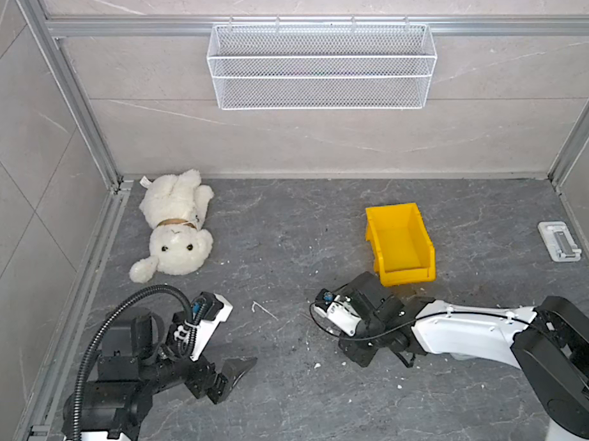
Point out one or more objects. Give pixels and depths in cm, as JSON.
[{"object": "small white plastic tray", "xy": [556, 235], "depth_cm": 109.7}, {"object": "small metal hex key", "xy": [265, 309], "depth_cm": 98.8}]
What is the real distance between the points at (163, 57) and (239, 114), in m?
0.21
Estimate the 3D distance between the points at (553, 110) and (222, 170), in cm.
84.8
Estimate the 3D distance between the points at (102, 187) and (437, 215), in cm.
87.9
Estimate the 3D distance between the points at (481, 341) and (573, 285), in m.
0.59
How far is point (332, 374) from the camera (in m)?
0.90
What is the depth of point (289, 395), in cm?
87.1
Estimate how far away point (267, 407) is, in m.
0.86
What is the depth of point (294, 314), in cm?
98.0
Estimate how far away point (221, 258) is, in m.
1.07
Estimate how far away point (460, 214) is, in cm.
116.2
